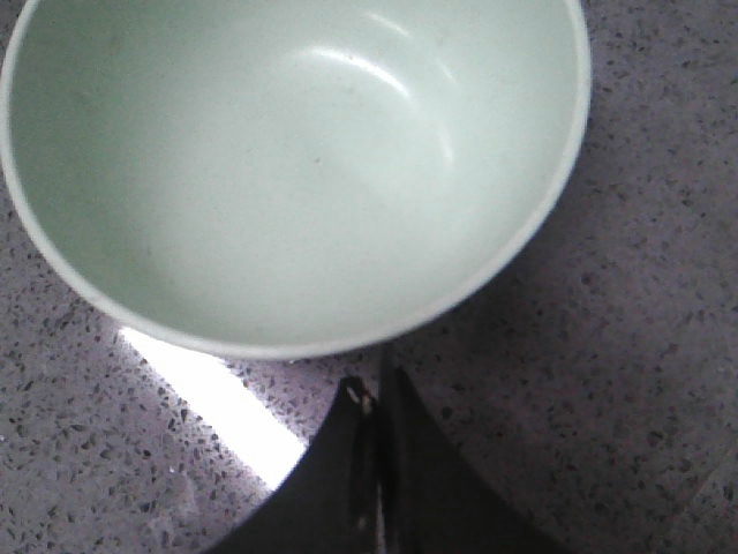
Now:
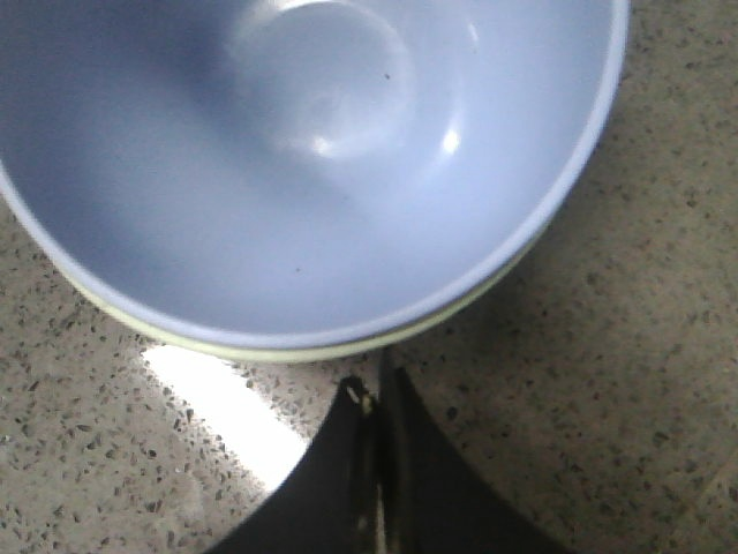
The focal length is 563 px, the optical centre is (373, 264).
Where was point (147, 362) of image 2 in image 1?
[142, 362]
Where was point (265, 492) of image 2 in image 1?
[260, 492]
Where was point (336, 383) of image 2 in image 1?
[332, 383]
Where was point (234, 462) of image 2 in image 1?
[229, 461]
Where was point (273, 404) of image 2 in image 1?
[268, 404]
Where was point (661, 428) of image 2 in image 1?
[655, 428]
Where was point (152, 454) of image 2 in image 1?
[147, 454]
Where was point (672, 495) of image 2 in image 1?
[667, 495]
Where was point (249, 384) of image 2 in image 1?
[244, 384]
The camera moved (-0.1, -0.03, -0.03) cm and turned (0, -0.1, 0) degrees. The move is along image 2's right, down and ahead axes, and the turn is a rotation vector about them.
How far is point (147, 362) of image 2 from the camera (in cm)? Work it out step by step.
Match in image 1: (142, 362)
Lens distortion: small
Without the rotation = (142, 362) rotated by (0, 0.1, 0) degrees = (143, 362)
Disparity in x = 143 - 147 = -4 px, too small to triangulate
Estimated depth: about 16.4 cm
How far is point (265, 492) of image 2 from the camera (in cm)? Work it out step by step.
Match in image 1: (260, 492)
Lens distortion: small
Without the rotation = (260, 492) rotated by (0, 0.1, 0) degrees = (261, 492)
Disparity in x = 261 - 265 = -4 px, too small to triangulate
Estimated depth: about 15.2 cm
